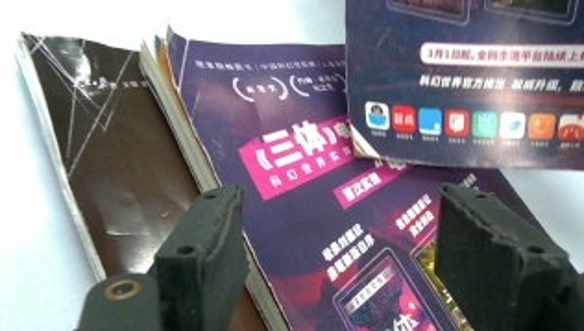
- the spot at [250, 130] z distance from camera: 7 in
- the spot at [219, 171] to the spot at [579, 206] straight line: 11 in
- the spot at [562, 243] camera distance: 10 in
